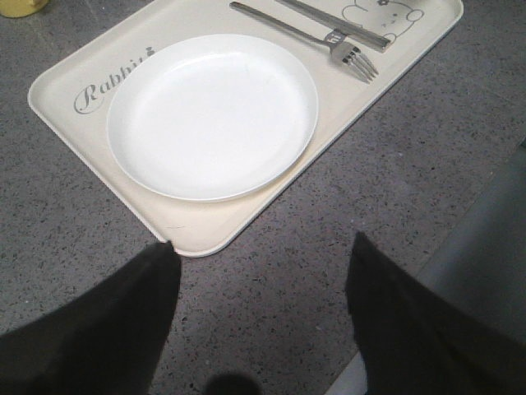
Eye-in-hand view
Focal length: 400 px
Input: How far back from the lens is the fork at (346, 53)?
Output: Roughly 374 millimeters from the viewpoint.
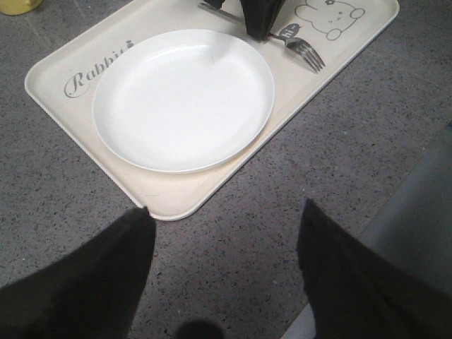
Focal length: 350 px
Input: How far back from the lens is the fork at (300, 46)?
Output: Roughly 373 millimeters from the viewpoint.
